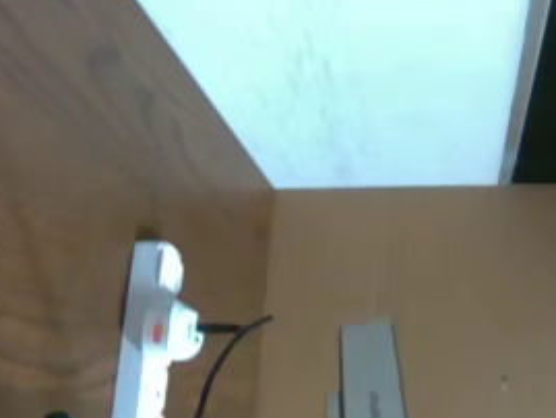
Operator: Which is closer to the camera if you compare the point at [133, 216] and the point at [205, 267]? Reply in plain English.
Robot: Between the point at [133, 216] and the point at [205, 267], the lens is nearest to the point at [133, 216].
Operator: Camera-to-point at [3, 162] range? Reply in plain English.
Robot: Looking through the camera, the point at [3, 162] is about 47.0 centimeters away.
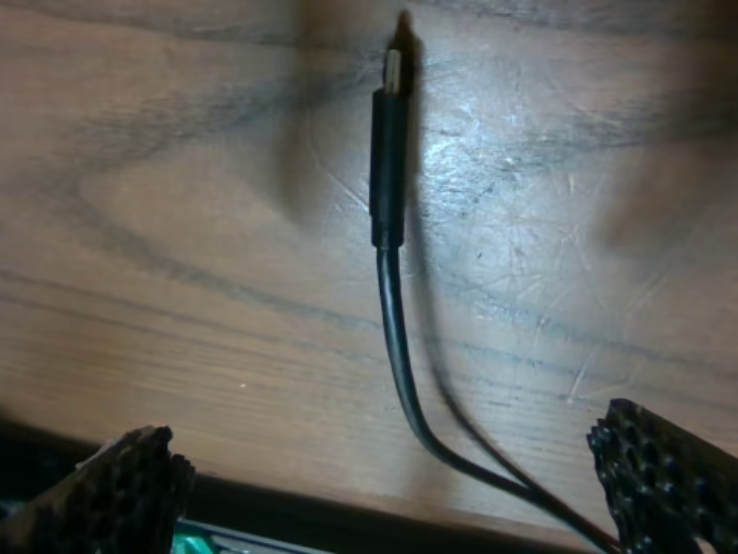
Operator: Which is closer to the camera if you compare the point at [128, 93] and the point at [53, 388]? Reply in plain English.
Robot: Between the point at [128, 93] and the point at [53, 388], the lens is nearest to the point at [128, 93].
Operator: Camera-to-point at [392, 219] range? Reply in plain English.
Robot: Looking through the camera, the point at [392, 219] is about 9.1 centimeters away.
